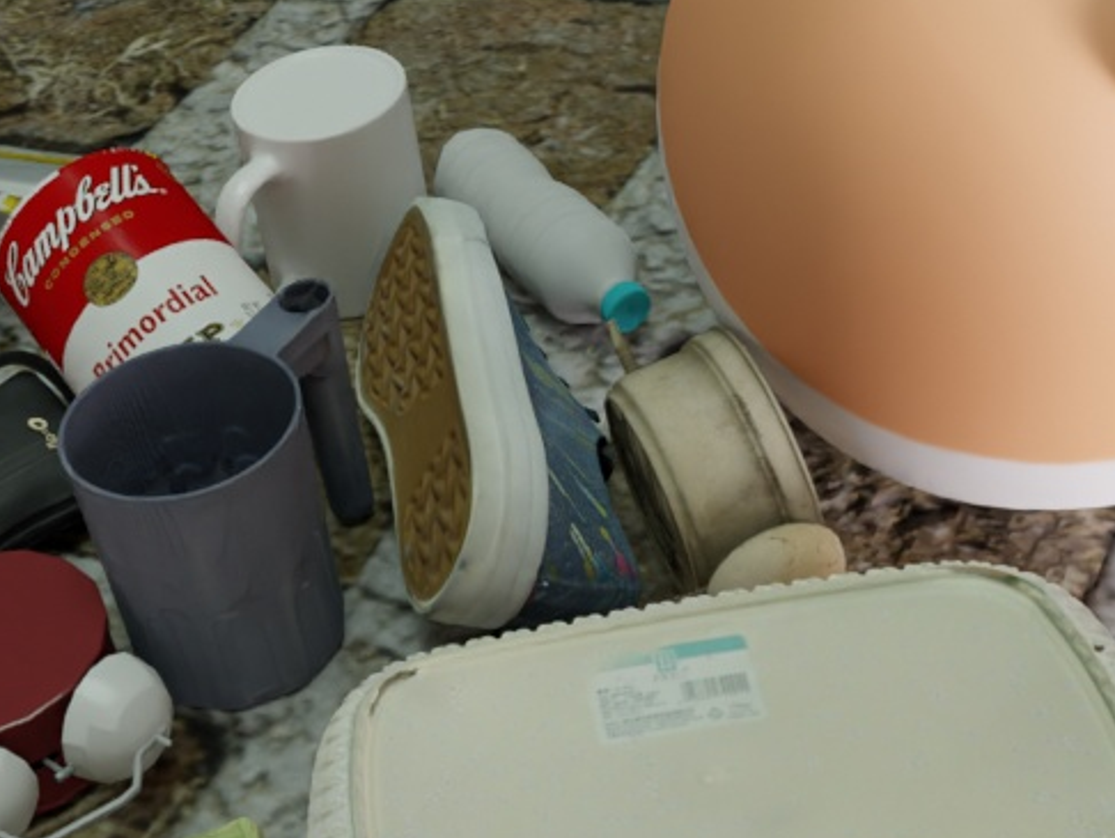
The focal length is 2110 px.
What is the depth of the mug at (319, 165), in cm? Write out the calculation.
Endpoints: (343, 44), (345, 318)
Actual size ~ 11.5 cm
Size in pixels = sqrt((345 - 343)**2 + (318 - 44)**2) = 274 px
Distance from the camera = focal length * actual size / size in pixels = 2110 * 11.5 / 274 = 88.6 cm
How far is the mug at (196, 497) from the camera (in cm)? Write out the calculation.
Endpoints: (165, 347), (298, 692)
Actual size ~ 13.1 cm
Size in pixels = sqrt((298 - 165)**2 + (692 - 347)**2) = 370 px
Distance from the camera = focal length * actual size / size in pixels = 2110 * 13.1 / 370 = 74.7 cm
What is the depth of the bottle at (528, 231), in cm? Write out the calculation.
Endpoints: (447, 141), (643, 324)
Actual size ~ 11.2 cm
Size in pixels = sqrt((643 - 447)**2 + (324 - 141)**2) = 268 px
Distance from the camera = focal length * actual size / size in pixels = 2110 * 11.2 / 268 = 88.2 cm
